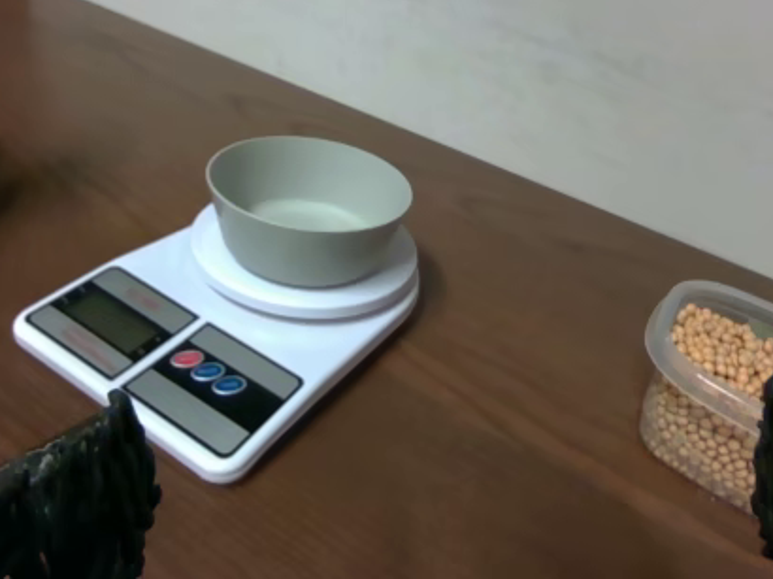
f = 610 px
To pick up the bowl seen at (310, 198), how wide is it across, in inches? Answer: 4.3 inches
what is distance of the bowl seen at (310, 198) to the camera
(in inches) Answer: 16.4 inches
Depth to the scale, please. (in inches) Answer: 12.6 inches
